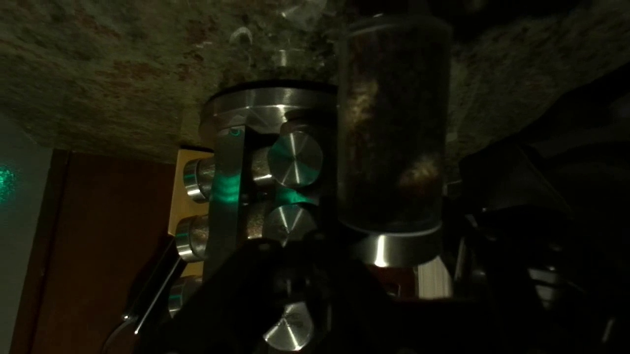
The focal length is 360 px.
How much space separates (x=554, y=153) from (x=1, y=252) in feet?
2.214

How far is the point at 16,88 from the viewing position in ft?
1.083

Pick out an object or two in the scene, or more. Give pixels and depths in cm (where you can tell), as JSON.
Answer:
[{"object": "spice rack", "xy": [226, 187], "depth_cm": 32.4}, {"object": "clear spice jar", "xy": [393, 128]}, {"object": "counter", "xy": [123, 73], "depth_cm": 29.8}]

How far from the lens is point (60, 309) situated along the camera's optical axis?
465mm

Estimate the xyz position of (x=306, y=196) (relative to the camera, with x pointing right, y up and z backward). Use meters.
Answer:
(-0.009, -0.015, -0.288)

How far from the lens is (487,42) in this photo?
242mm

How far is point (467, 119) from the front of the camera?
0.362m

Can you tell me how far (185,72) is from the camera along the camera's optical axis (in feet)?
0.956

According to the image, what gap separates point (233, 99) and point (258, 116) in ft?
0.082

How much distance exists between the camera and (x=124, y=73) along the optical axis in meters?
0.298

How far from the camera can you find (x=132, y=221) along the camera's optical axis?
52.1 cm

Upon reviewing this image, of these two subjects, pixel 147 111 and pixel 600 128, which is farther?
pixel 147 111

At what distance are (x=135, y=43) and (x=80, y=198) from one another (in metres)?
0.340

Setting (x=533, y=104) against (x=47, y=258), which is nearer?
(x=533, y=104)

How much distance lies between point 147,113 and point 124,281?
260mm

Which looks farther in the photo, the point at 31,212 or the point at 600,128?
the point at 31,212

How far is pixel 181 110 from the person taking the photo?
0.367 meters

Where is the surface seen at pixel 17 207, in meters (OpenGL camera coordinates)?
(-0.399, -0.039, -0.482)
